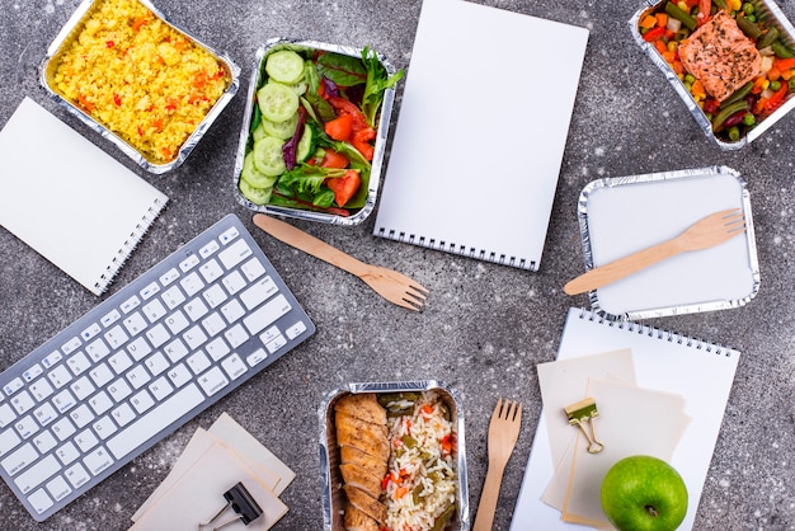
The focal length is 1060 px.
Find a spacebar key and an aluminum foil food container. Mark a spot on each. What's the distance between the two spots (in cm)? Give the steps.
Spacebar key: at (155, 421), depth ≈ 91.9 cm
Aluminum foil food container: at (249, 140), depth ≈ 86.9 cm
Difference across the image ≈ 25.3 cm
Depth difference = 91.9 - 86.9 = 5.0 cm
Distance = √(difference across the image² + depth difference²) = √(25.3² + 5.0²) = 25.8 cm
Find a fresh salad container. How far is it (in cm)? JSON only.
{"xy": [315, 131], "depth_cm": 86.1}
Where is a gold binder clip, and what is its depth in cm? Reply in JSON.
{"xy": [584, 418], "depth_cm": 92.2}
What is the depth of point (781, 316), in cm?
93.8
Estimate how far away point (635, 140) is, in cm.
93.5
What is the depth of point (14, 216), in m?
0.928
